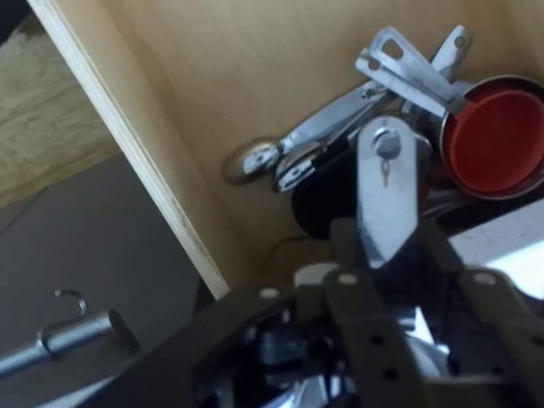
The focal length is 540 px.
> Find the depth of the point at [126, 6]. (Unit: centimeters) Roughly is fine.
approx. 36 cm
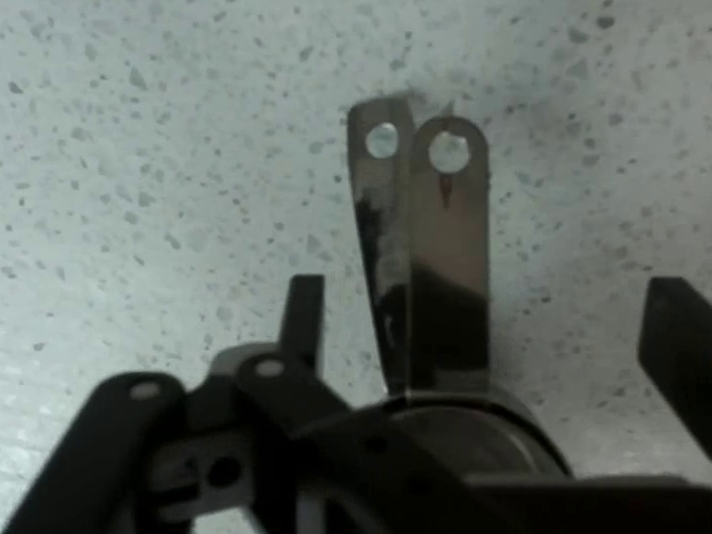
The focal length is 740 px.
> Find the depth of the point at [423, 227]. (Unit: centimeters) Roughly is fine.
approx. 18 cm
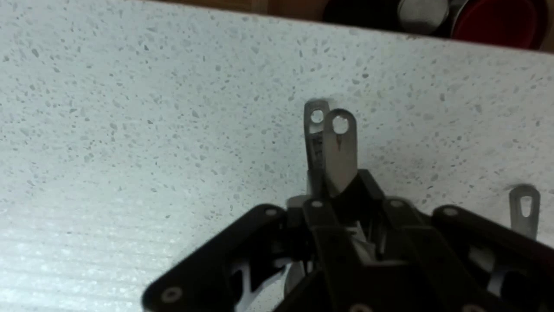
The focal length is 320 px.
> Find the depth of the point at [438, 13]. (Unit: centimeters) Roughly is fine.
approx. 29 cm
